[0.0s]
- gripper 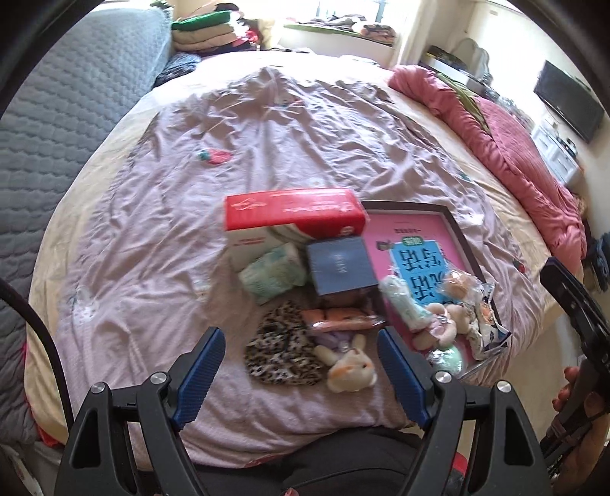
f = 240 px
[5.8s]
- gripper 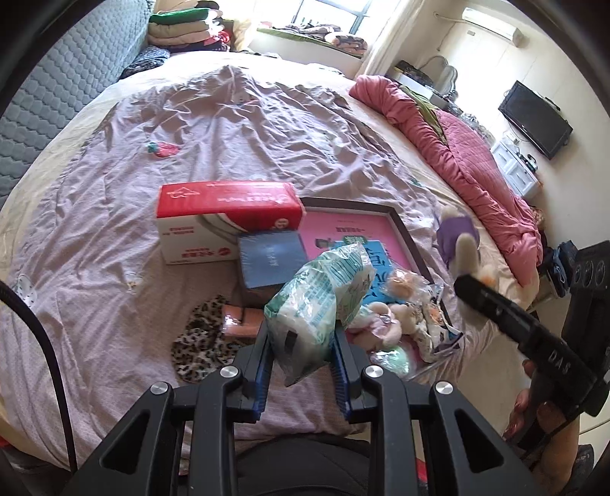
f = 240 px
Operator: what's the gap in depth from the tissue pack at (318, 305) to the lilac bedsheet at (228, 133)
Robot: roughly 13.5 inches
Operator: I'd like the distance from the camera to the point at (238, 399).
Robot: roughly 2.7 inches
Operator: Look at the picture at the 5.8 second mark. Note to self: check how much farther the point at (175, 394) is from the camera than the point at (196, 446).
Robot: roughly 0.9 inches
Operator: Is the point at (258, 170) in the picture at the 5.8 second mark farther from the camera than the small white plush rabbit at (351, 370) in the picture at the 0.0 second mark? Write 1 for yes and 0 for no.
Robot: 1
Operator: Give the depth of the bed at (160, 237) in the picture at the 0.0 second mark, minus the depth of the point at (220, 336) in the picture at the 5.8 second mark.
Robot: 3.4 inches
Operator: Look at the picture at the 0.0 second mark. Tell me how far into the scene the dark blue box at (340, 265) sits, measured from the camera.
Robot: roughly 10.7 inches
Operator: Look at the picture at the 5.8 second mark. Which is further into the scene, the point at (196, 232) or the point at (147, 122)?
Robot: the point at (147, 122)
